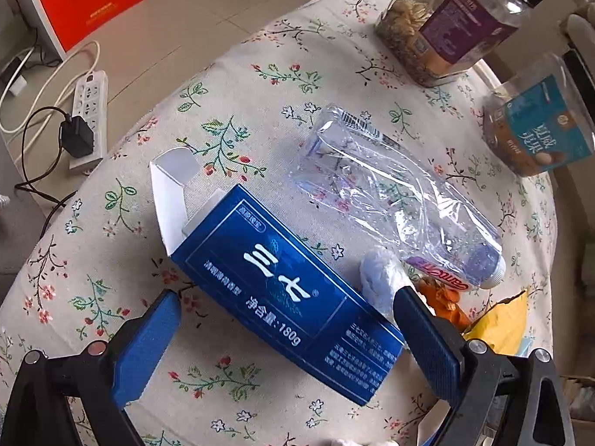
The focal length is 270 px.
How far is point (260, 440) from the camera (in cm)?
12.9
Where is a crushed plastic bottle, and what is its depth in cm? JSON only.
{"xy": [455, 229], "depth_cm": 14.0}
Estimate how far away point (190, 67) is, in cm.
45.4
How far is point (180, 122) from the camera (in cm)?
15.5
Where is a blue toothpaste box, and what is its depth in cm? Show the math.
Position in the image: (240, 254)
Edge pixels: (259, 337), (326, 265)
Size in the image = sqrt((326 - 259)^2 + (337 - 265)^2) = 98 px
Actual size: about 3.9 cm
Distance = focal length * actual size / size in the image = 270 * 3.9 / 98 = 10.7 cm
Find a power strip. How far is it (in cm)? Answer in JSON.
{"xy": [91, 88], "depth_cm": 36.6}
